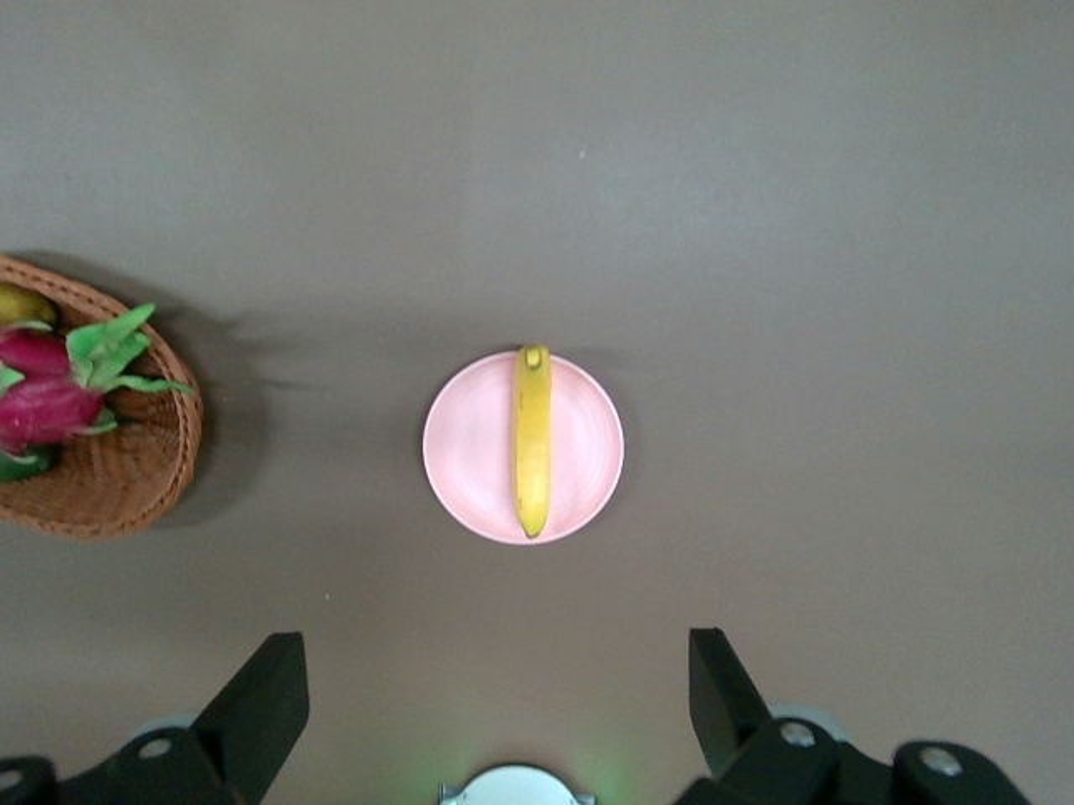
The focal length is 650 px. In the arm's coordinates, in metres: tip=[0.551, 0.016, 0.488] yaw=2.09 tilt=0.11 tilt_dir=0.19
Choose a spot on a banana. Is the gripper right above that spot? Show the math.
Banana: at (534, 361)
Spot straight below the gripper: (540, 367)
Gap right in the image ≈ -0.005 m
Gap up in the image ≈ 0.005 m
Image right, in the arm's axes = (cos(yaw), sin(yaw)) = (cos(2.09), sin(2.09)) = (-0.496, 0.868)
Image up, in the arm's axes = (-sin(yaw), cos(yaw)) = (-0.868, -0.496)
Move = gap right * image right + gap up * image up = -0.005 * (-0.496, 0.868) + 0.005 * (-0.868, -0.496) = (-0.002, -0.007) m
Target = tip + move = (0.551, 0.016) + (-0.002, -0.007) = (0.549, 0.009) m
Length of the move = sqrt((-0.002)^2 + (-0.007)^2) = 0.007 m
Lined up (within 0.02 m)? 0.007 < 0.02, so yes
